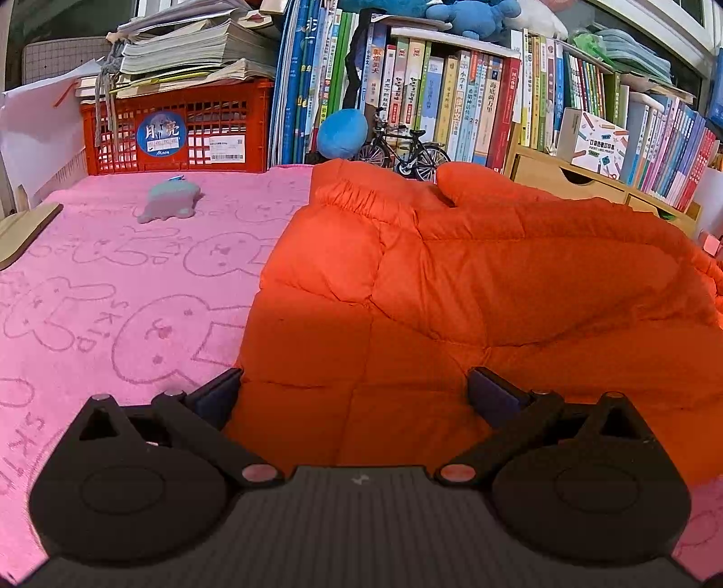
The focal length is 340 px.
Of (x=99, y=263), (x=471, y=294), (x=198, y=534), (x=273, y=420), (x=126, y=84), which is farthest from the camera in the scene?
(x=126, y=84)

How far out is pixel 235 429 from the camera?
109 millimetres

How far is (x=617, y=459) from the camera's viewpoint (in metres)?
0.050

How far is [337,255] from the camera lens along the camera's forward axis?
151 mm

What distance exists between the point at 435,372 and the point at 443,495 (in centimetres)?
8.2

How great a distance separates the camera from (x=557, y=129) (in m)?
0.455

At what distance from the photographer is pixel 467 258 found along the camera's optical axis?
148 millimetres

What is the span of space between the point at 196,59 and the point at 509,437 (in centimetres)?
47.7

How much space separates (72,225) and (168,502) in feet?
1.254

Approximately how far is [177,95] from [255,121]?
13.6 cm

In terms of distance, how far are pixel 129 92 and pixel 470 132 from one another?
1.638ft

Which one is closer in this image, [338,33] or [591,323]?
[591,323]

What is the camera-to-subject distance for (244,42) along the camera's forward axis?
1.112 feet

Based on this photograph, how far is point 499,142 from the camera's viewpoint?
43.3cm

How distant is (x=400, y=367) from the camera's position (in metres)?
0.133

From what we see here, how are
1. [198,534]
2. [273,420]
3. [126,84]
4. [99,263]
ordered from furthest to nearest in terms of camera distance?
[126,84] > [99,263] > [273,420] > [198,534]

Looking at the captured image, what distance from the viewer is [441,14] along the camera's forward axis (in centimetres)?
36.1

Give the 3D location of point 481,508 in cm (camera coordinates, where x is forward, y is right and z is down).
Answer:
(4.8, 2.1, 3.8)

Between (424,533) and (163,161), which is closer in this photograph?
(424,533)

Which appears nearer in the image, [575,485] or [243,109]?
[575,485]

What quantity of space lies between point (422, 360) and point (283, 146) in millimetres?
413

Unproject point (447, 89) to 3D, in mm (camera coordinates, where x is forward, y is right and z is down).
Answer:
(432, 131, -306)

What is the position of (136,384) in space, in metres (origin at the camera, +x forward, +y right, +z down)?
(0.137, -0.111, 0.045)
